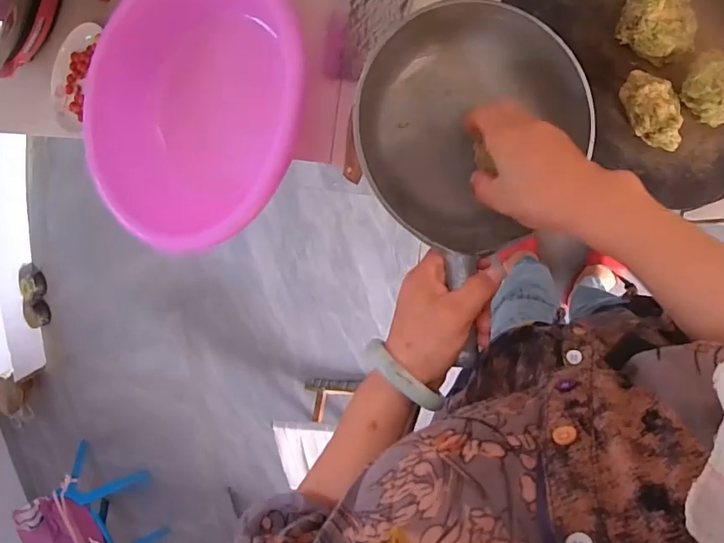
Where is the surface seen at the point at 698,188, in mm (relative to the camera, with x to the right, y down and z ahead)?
(334, -83, 435)

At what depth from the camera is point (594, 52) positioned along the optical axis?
0.440 meters

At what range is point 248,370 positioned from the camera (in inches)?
61.29

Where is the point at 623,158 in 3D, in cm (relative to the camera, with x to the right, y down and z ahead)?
(25.0, -11.1, 44.8)

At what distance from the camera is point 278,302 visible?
4.783ft

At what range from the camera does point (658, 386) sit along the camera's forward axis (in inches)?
8.57

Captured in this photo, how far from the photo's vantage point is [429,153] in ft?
1.516

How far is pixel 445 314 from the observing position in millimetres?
382

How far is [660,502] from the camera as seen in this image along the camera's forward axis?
16.7 centimetres

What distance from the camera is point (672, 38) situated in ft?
1.240

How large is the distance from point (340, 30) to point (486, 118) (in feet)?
0.886

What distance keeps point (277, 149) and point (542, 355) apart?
321mm

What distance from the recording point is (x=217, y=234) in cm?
55.0

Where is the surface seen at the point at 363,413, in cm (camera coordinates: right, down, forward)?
(-0.2, 10.7, 38.4)
